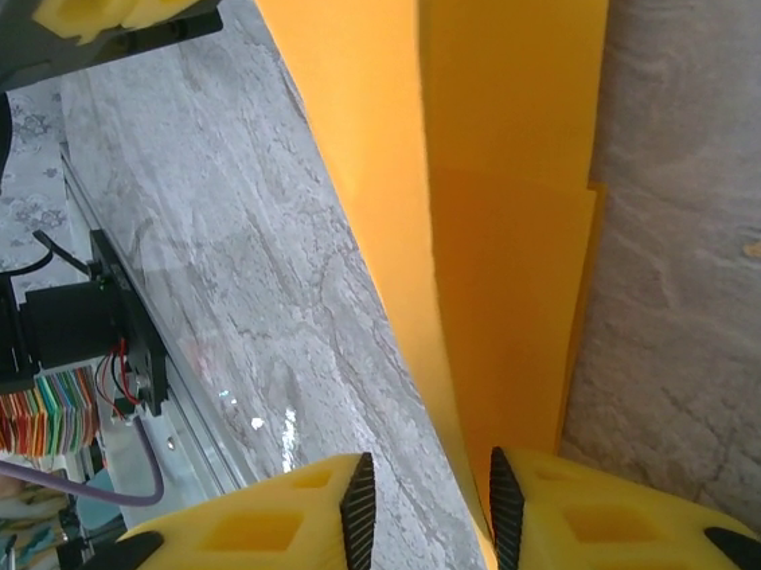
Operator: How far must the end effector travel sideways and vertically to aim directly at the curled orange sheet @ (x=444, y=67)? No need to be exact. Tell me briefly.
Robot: 0 centimeters right and 7 centimeters up, then it's aligned.
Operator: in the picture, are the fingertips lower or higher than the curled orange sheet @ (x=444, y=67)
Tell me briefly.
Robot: In the picture, the fingertips appear lower than the curled orange sheet @ (x=444, y=67).
